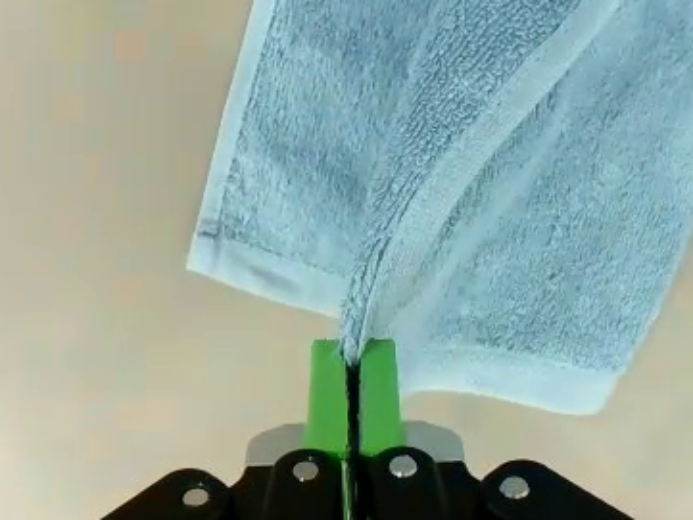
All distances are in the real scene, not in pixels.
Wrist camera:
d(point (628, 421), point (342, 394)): 19.0 centimetres.
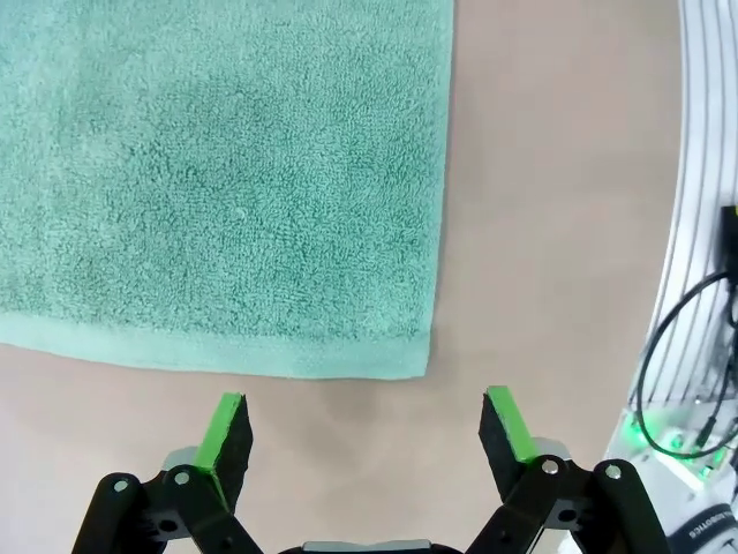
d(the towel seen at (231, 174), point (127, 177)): 4.6 centimetres.
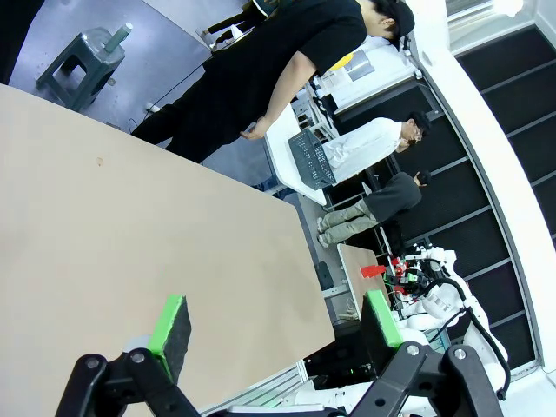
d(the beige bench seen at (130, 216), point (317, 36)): 76.7 centimetres.
